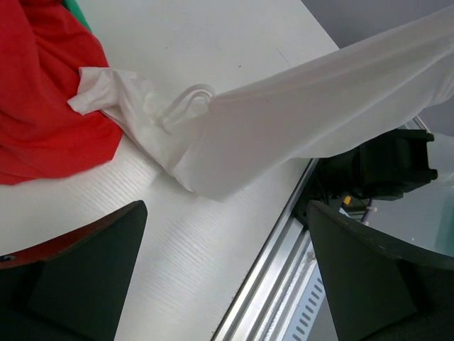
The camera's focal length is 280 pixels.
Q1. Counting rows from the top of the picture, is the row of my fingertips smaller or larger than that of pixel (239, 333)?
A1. Smaller.

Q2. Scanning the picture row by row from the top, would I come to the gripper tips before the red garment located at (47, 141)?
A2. No.

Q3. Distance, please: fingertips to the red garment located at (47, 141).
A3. Approximately 7.7 inches.

